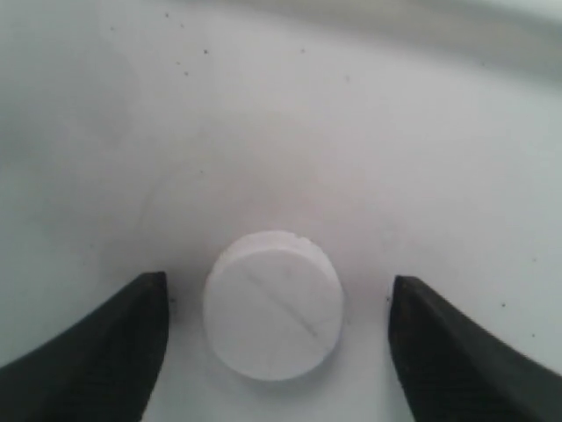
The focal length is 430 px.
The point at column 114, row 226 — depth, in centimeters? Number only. 12.4
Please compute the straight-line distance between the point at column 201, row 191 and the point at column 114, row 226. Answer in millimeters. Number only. 27
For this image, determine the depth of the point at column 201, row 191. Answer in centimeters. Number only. 12.3
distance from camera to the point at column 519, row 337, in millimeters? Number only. 130
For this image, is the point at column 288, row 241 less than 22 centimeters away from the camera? Yes.
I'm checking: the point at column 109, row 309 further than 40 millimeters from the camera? Yes.
